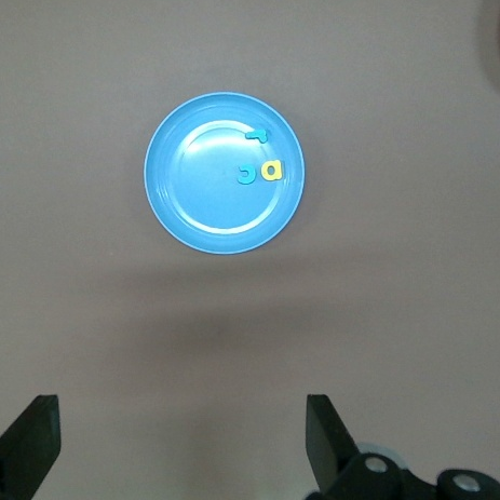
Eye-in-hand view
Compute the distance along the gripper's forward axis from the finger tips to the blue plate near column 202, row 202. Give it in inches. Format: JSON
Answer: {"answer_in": 15.2}
